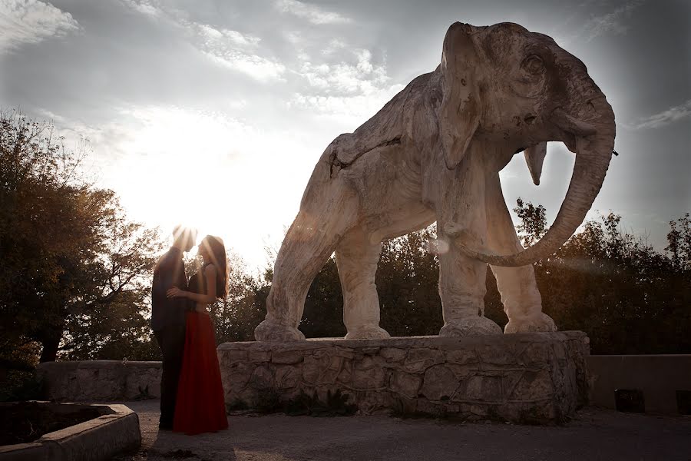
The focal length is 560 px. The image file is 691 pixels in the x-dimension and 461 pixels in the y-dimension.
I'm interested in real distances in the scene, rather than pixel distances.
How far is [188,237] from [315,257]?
1.63m

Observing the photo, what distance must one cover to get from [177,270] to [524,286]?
10.6ft

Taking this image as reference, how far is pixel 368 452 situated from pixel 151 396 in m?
5.95

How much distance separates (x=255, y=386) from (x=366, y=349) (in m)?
1.32

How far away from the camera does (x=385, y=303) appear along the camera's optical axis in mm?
15508

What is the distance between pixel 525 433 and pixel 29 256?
15.8m

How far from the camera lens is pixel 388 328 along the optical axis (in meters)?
15.1

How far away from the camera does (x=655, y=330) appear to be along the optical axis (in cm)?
1093

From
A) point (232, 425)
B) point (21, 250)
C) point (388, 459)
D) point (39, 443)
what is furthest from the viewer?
point (21, 250)

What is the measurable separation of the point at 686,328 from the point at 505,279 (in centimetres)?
693

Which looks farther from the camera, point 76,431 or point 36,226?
point 36,226

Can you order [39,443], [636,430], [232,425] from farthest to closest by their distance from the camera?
[232,425]
[636,430]
[39,443]

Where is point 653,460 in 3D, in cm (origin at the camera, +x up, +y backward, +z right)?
(-131, -319, 176)

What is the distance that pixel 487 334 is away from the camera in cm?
455

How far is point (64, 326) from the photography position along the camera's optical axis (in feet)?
56.9

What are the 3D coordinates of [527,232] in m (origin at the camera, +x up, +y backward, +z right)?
(-0.05, -13.77, 4.49)

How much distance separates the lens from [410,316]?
15.3 meters

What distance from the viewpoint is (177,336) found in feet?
15.5

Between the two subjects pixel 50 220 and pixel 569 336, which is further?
pixel 50 220

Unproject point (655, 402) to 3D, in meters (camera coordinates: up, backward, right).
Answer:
(-1.50, -4.88, 2.70)

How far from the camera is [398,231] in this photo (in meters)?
6.37

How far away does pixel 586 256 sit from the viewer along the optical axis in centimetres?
1292

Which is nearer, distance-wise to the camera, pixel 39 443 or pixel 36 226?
pixel 39 443
